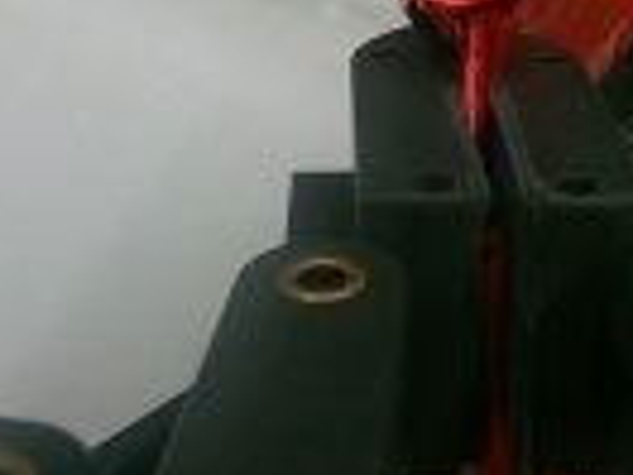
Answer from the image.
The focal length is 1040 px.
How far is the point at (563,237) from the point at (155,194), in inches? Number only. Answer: 8.1
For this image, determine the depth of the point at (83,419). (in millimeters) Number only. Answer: 240
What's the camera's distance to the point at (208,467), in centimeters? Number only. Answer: 6.0
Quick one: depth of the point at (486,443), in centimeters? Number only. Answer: 9.5
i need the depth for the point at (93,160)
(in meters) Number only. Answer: 0.284
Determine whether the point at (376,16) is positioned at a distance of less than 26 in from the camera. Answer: Yes.
